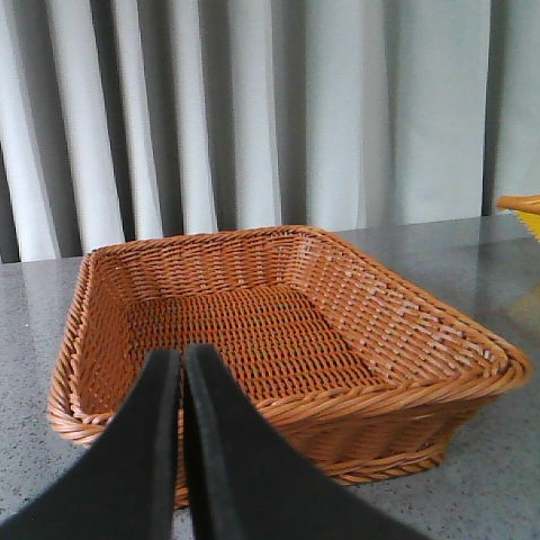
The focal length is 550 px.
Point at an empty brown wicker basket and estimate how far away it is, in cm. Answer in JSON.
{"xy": [460, 336], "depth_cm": 32.1}
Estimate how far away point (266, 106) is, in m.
0.732
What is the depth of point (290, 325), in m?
0.465
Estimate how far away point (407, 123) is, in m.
0.782
